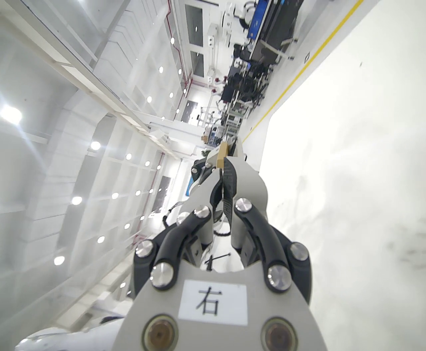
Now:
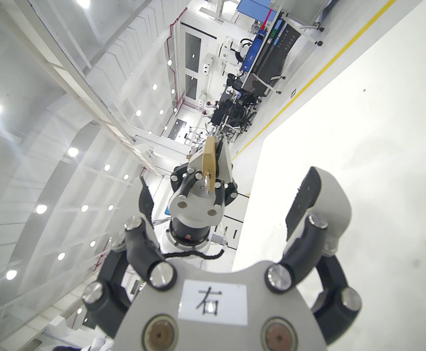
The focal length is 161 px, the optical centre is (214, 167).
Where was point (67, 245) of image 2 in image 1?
[105, 229]
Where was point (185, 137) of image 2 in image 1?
[198, 119]
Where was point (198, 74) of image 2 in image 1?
[204, 49]
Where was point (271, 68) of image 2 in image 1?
[280, 32]
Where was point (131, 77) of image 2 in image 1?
[137, 64]
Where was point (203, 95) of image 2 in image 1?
[211, 71]
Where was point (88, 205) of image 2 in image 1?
[118, 192]
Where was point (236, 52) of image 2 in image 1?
[240, 19]
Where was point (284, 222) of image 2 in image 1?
[286, 202]
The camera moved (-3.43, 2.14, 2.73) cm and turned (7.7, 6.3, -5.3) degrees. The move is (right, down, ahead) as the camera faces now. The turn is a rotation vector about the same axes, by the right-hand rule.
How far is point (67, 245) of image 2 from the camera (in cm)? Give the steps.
Same point in image 1: (105, 229)
Lens distortion: too large to triangulate
Depth ≈ 361.9 cm
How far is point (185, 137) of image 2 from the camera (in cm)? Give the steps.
Same point in image 1: (198, 119)
Lens distortion: small
Without the rotation = (198, 119) rotated by (-7.7, -6.3, 5.3) degrees = (184, 139)
Disparity in y = 139 − 137 = 2 px, too small to triangulate
Depth ≈ 559.2 cm
